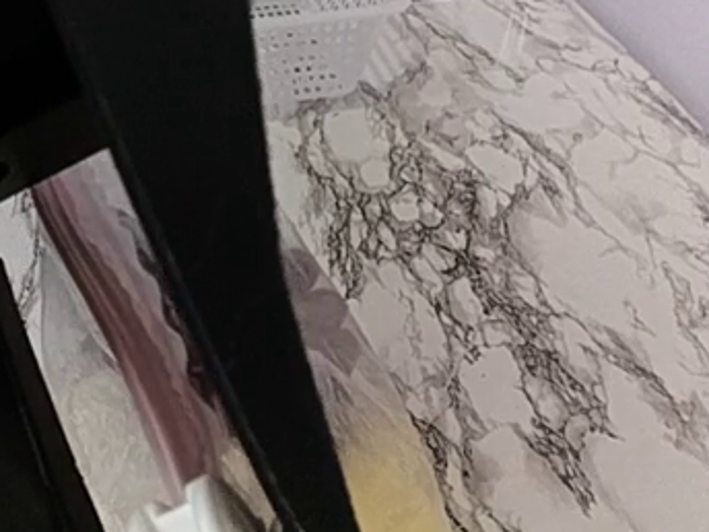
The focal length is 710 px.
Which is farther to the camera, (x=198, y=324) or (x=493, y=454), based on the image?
(x=493, y=454)

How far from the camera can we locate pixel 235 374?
0.061m

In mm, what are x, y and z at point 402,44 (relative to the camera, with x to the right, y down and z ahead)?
(51, -217, 680)

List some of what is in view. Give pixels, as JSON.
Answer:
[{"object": "pink zip strip", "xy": [147, 318]}]

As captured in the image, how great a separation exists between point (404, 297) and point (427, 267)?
0.107 ft

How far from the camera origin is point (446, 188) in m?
0.551

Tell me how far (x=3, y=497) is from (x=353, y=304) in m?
0.412

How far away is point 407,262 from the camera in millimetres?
499

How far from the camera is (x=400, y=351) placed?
17.73 inches

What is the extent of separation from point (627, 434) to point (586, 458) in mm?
35

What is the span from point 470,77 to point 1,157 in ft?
1.971

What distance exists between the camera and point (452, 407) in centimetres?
42.8

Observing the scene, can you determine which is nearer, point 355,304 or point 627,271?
point 355,304

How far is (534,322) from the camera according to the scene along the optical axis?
18.67 inches

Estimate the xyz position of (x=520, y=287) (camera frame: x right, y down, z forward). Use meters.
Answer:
(0.117, 0.016, 0.493)

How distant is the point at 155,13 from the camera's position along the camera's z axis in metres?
0.054

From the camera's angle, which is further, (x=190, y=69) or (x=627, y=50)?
(x=627, y=50)

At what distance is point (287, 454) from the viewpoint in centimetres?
6.5
